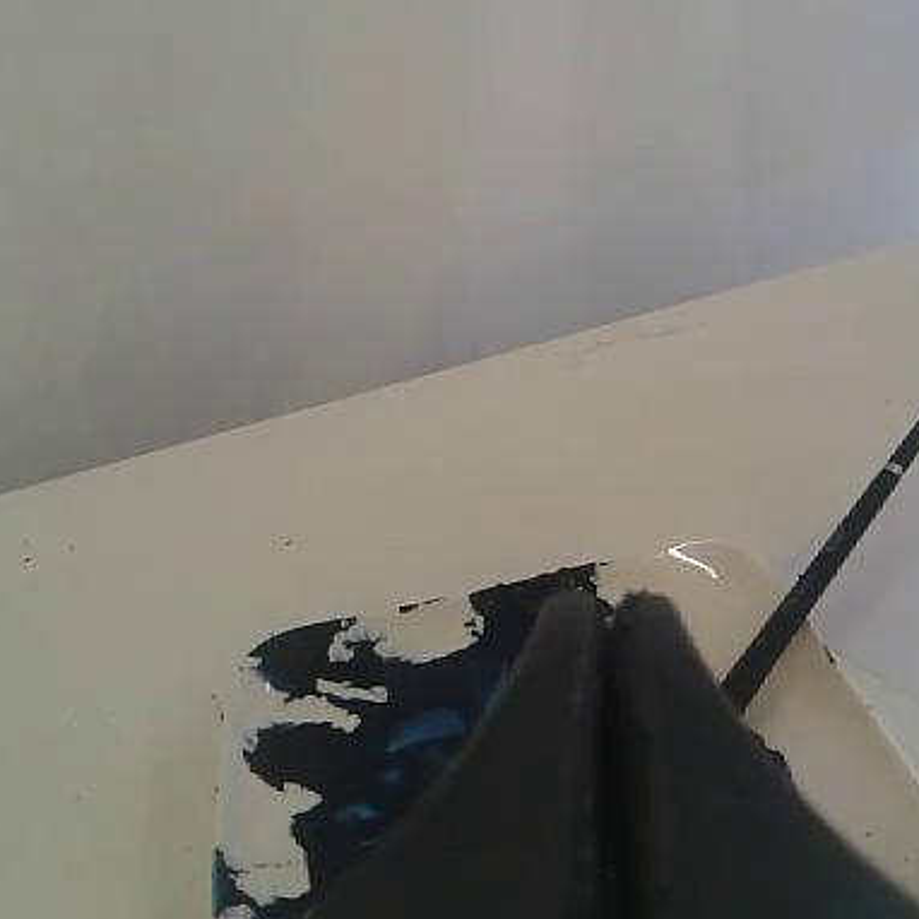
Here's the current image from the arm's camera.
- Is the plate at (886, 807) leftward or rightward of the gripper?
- right
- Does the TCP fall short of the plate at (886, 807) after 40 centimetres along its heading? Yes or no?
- no
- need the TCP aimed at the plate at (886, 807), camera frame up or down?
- down
